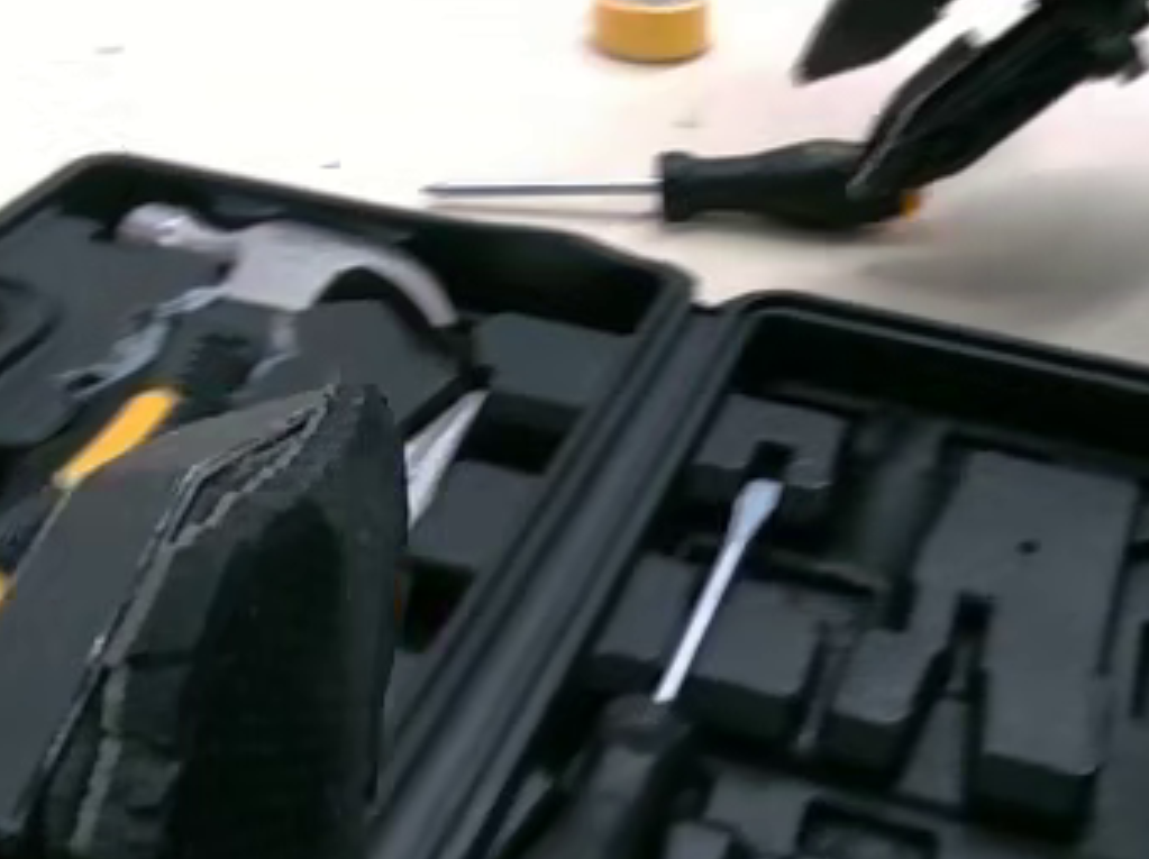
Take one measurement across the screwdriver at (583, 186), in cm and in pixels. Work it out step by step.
True size ~ 13.4 cm
Edge pixels: (429, 186), (847, 186)
Size in pixels = 847 - 429 = 418 px
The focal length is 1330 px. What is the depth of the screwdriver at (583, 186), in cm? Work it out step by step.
Distance = focal length * true size / size in pixels = 1330 * 13.4 / 418 = 42.6 cm
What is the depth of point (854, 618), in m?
0.28
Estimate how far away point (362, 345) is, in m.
0.32
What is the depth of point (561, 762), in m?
0.24
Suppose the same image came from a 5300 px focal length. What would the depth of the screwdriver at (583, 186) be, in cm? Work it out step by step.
Distance = focal length * true size / size in pixels = 5300 * 13.4 / 418 = 169.9 cm
